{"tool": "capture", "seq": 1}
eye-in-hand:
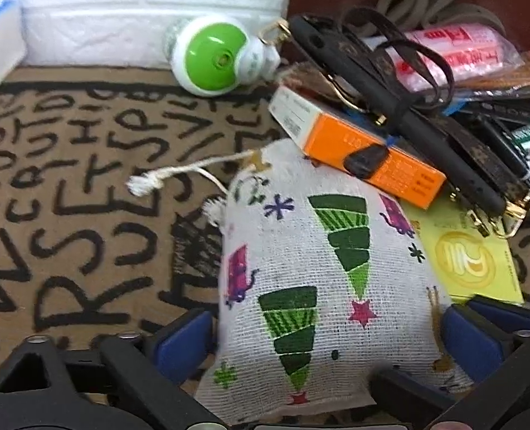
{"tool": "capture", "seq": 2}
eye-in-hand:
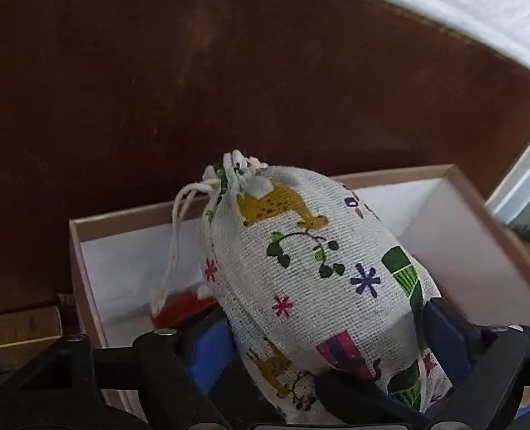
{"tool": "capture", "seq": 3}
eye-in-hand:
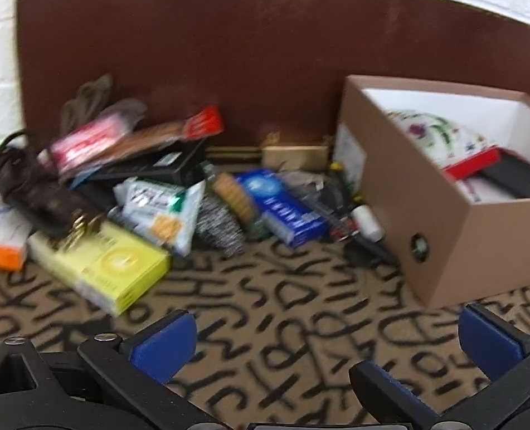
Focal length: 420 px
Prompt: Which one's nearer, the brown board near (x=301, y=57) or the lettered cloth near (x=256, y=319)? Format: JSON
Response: {"answer": "lettered cloth"}

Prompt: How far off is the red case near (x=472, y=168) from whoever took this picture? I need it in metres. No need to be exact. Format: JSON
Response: {"answer_m": 0.41}

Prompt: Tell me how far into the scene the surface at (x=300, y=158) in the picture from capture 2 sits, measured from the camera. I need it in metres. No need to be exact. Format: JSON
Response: {"answer_m": 0.25}

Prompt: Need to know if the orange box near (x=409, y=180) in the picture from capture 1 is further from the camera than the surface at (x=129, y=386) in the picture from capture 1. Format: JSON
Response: {"answer": true}

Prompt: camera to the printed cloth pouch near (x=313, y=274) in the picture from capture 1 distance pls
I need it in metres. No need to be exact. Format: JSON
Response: {"answer_m": 0.13}

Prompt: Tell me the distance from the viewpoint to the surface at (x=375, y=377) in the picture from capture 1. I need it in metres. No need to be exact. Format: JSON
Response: {"answer_m": 0.12}

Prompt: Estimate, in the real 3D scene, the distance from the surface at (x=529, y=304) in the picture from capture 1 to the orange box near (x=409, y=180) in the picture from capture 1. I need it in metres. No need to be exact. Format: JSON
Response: {"answer_m": 0.11}

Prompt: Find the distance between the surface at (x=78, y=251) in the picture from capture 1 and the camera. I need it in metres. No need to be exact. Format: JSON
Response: {"answer_m": 0.20}

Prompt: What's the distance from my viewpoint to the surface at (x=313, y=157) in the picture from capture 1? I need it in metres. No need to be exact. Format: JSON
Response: {"answer_m": 0.17}

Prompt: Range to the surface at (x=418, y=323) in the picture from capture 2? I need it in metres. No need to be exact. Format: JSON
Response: {"answer_m": 0.13}

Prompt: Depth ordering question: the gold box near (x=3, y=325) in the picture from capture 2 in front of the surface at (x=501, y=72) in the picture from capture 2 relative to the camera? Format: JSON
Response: {"answer": true}

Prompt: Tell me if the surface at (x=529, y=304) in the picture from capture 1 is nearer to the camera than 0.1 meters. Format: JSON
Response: {"answer": false}

